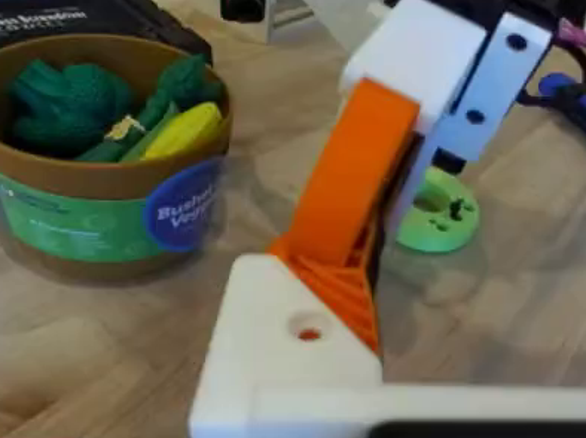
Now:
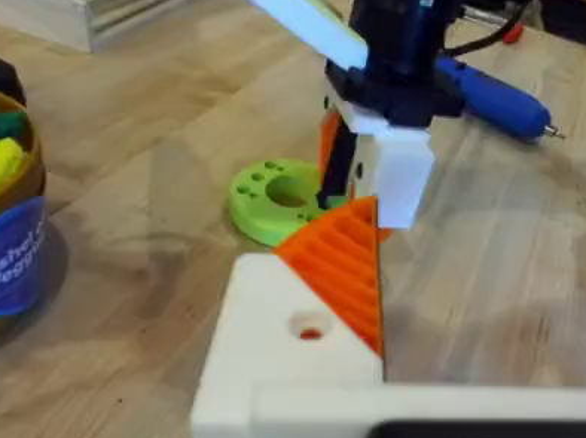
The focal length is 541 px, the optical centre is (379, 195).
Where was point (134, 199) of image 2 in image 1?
[286, 177]
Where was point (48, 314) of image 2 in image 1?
[205, 259]
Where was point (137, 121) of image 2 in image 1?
[297, 109]
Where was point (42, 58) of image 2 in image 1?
[227, 43]
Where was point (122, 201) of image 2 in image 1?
[276, 176]
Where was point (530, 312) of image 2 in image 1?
out of view
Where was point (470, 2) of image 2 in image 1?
out of view
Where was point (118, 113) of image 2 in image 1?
[282, 100]
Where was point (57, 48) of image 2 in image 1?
[240, 36]
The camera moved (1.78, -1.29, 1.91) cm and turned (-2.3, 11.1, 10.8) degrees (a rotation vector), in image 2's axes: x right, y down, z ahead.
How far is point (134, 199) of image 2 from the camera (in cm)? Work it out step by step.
Same point in image 1: (286, 177)
Lens distortion: small
Corrected for the turn = (286, 177) rotated by (2.3, -11.1, -10.8) degrees = (169, 183)
Shift in x = 169 − 134 = 35 px
Pixels from centre = 169 − 379 = -210 px
Depth = (focal length × move right − pixels from centre × move ahead) ÷ shift = (541 × 1.78 − (-210) × 1.91) ÷ 35 = (962.98 − (-401.1)) ÷ 35 = 1364.08 ÷ 35 = 39.0 cm
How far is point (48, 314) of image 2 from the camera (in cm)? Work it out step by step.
Same point in image 1: (205, 259)
Lens distortion: small
Corrected for the turn = (205, 259) rotated by (2.3, -11.1, -10.8) degrees = (97, 286)
Shift in x = 97 − 48 = 49 px
Pixels from centre = 97 − 379 = -282 px
Depth = (focal length × move right − pixels from centre × move ahead) ÷ shift = (541 × 1.78 − (-282) × 1.91) ÷ 49 = (962.98 − (-538.62)) ÷ 49 = 1501.6 ÷ 49 = 30.6 cm
